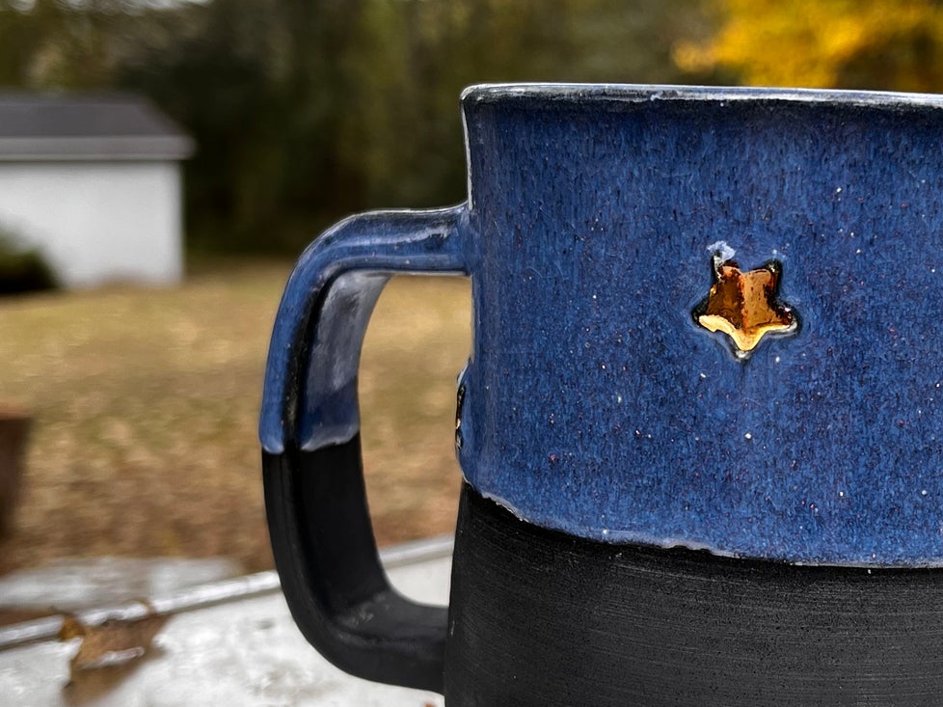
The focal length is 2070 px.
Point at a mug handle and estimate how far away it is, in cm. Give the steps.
Pixel: (335, 447)
Edges: (346, 669), (350, 216)
Size in pixels = √((350 − 346)² + (669 − 216)²) = 453 px
True size ≈ 6.6 cm
Distance from the camera = focal length × true size ÷ size in pixels = 2070 × 6.6 ÷ 453 = 30.2 cm
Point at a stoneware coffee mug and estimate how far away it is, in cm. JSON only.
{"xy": [736, 509], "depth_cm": 25.8}
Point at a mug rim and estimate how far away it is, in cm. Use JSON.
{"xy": [777, 96], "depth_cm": 25.0}
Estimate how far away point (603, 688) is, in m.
0.26
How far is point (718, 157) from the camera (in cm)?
25.4
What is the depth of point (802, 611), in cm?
25.9
